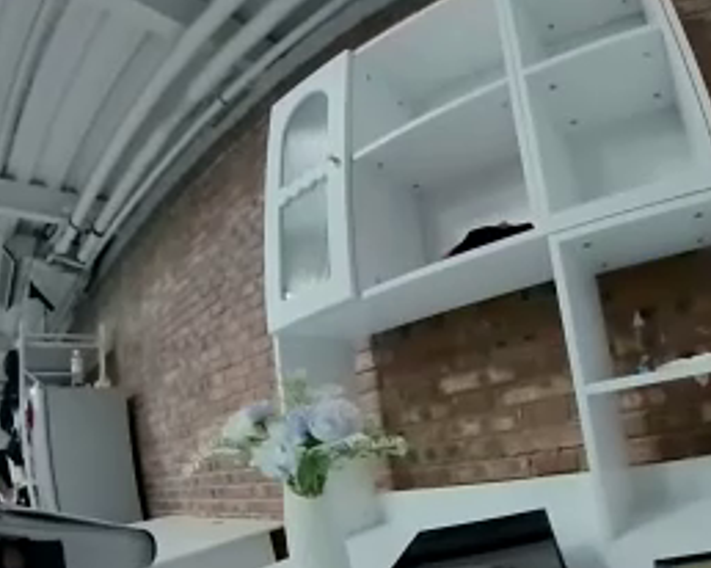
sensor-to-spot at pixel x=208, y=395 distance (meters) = 1.946
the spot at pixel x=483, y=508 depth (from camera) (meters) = 0.809
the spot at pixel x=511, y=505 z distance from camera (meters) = 0.759
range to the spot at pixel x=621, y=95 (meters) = 0.681
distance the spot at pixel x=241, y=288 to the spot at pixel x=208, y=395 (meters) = 0.507
